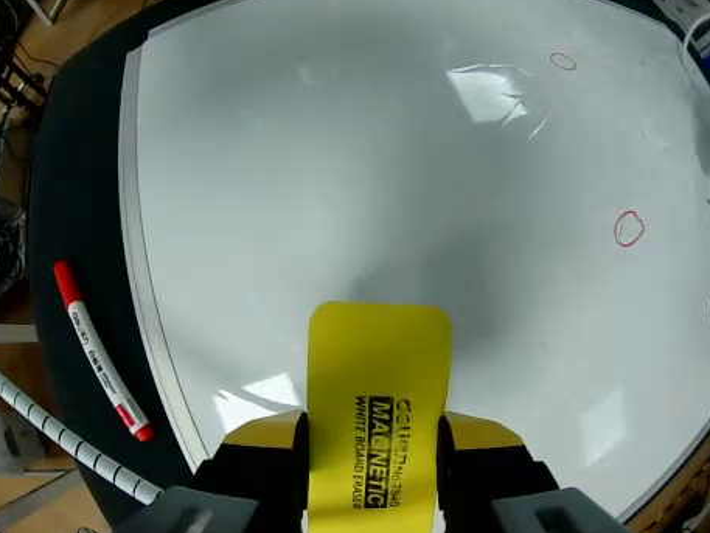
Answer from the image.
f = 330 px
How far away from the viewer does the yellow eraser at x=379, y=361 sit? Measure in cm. That's 10 centimetres.
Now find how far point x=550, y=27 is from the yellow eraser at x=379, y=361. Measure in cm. Looks like 36 centimetres.
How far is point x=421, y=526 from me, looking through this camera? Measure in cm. Looks like 9 centimetres.
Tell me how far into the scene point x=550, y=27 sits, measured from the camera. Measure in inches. It's 9 inches away.
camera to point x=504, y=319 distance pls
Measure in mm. 180 millimetres from the camera.
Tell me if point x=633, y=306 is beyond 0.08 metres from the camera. Yes.
